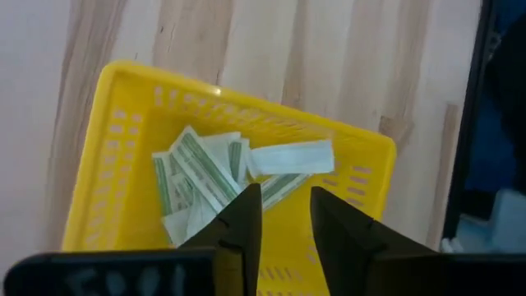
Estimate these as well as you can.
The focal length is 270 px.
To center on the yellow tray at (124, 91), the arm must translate left.
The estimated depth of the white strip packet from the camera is 6.5 inches.
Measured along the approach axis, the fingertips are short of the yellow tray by 0.8 inches.
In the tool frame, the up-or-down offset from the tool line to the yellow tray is 1.6 inches up.
